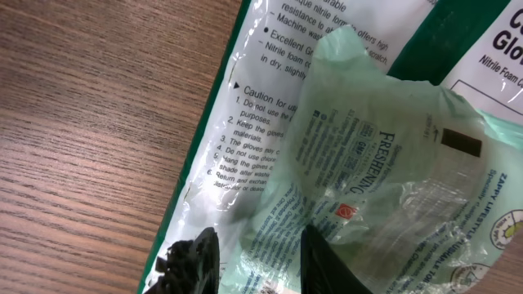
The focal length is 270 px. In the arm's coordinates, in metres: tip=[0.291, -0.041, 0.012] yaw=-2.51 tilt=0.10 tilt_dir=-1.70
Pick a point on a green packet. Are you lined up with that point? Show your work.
Green packet: at (396, 174)
Spot straight below the gripper: (259, 229)
Error right in the picture ≈ 0.035 m
Error up in the picture ≈ 0.035 m
Picture right, in the arm's axes = (cos(yaw), sin(yaw)) = (cos(-2.51), sin(-2.51)) = (-0.807, -0.590)
Picture up, in the arm's axes = (-sin(yaw), cos(yaw)) = (0.590, -0.807)
Move = error right × picture right + error up × picture up = 0.035 × (-0.807, -0.590) + 0.035 × (0.590, -0.807) = (-0.008, -0.049) m
New position = tip + move = (0.291, -0.041) + (-0.008, -0.049) = (0.283, -0.090) m
Length of the move = √((-0.008)² + (-0.049)²) = 0.050 m
Lined up (within 0.02 m)? 0.050 ≥ 0.02, so no
